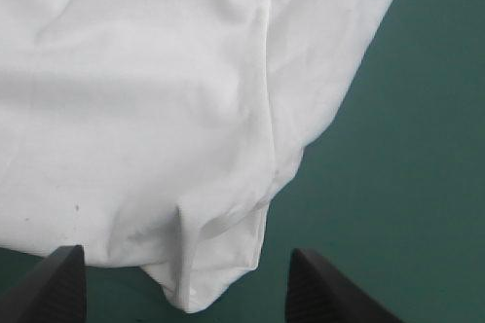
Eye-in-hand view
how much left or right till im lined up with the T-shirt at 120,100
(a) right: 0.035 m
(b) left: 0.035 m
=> b
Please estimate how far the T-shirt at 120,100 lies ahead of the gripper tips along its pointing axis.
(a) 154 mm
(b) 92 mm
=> a
